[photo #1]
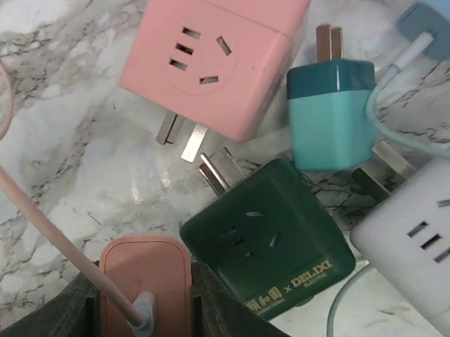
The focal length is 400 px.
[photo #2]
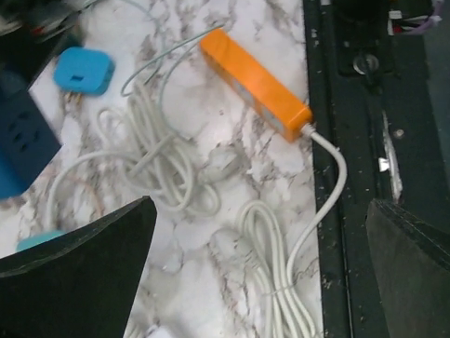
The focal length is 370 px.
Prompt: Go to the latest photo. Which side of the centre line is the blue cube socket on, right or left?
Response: Left.

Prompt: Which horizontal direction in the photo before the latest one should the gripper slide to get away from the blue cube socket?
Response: Left.

